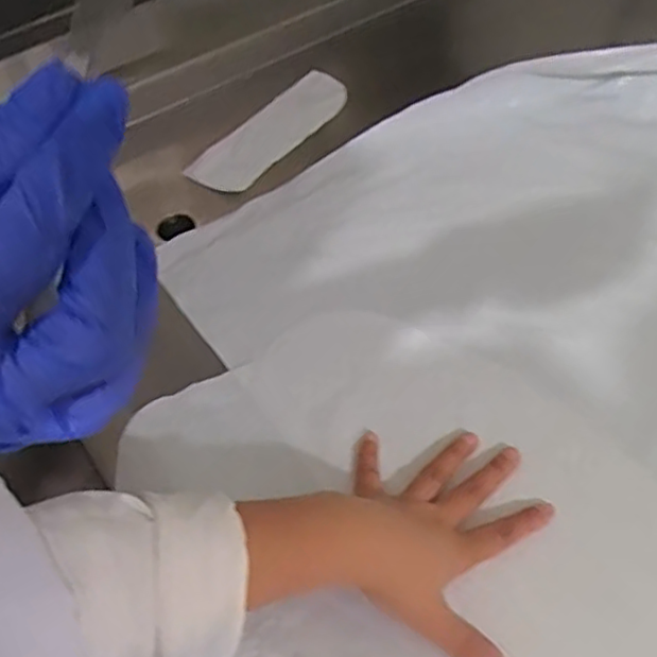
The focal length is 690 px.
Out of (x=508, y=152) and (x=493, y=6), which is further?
(x=493, y=6)

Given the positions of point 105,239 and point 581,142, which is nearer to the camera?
point 105,239

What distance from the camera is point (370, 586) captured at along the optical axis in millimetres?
371

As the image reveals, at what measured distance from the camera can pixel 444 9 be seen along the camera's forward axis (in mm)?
941

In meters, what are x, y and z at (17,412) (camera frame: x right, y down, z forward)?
(-0.076, 0.020, 0.169)

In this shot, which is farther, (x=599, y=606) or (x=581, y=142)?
(x=581, y=142)

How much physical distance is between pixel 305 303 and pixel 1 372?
42.7 cm

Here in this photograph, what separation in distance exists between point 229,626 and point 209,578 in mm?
28

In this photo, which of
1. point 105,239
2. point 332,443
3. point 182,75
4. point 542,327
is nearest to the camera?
point 105,239

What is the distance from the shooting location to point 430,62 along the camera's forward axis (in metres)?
1.004

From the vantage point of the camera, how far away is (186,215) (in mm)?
647

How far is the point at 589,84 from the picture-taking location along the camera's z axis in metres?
0.722

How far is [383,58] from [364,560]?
734mm

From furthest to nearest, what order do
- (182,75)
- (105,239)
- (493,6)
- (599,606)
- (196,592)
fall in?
(493,6) > (182,75) > (599,606) > (196,592) > (105,239)

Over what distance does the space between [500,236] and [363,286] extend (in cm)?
13.1

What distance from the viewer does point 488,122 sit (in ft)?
2.227

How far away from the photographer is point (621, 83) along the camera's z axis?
2.365ft

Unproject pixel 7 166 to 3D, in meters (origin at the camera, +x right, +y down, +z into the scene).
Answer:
(-0.071, -0.036, 0.154)

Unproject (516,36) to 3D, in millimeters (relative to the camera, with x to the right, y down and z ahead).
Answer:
(296, -461, 1094)

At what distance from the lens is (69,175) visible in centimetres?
15.6

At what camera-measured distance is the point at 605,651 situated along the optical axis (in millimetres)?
404

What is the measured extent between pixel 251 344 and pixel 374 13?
51.0 cm

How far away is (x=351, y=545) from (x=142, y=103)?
1.737 ft
